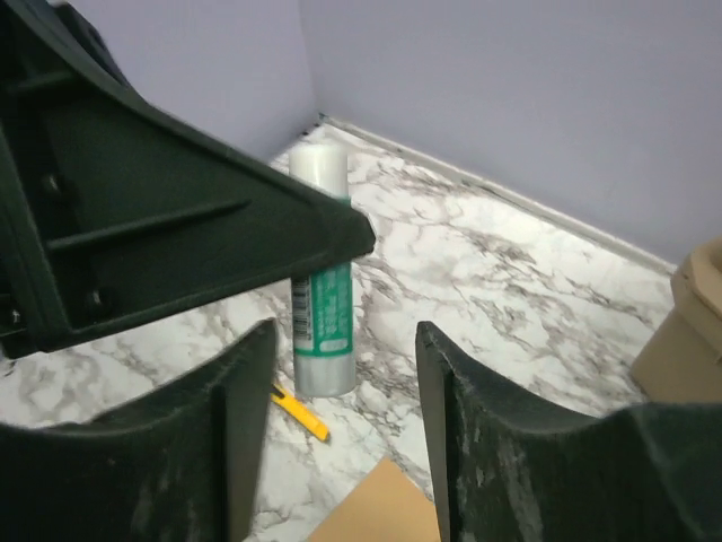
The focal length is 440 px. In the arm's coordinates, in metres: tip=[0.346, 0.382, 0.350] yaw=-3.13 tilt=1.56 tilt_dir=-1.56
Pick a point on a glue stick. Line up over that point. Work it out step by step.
Glue stick: at (324, 361)
Spot straight below the gripper: (347, 332)
Offset right in the image: about -0.005 m
Offset up in the image: about -0.016 m
Image right, in the arm's axes = (cos(yaw), sin(yaw)) = (cos(-3.13), sin(-3.13)) = (-1.000, -0.012)
Image up, in the arm's axes = (-sin(yaw), cos(yaw)) = (0.012, -1.000)
Move = offset right * image right + offset up * image up = -0.005 * (-1.000, -0.012) + (-0.016) * (0.012, -1.000) = (0.005, 0.016) m
Goal = tip + move = (0.346, 0.382) + (0.005, 0.016) = (0.351, 0.398) m
Distance to move = sqrt(0.005^2 + 0.016^2) = 0.017 m
Lined up before moving (within 0.02 m)? 0.017 < 0.02, so yes
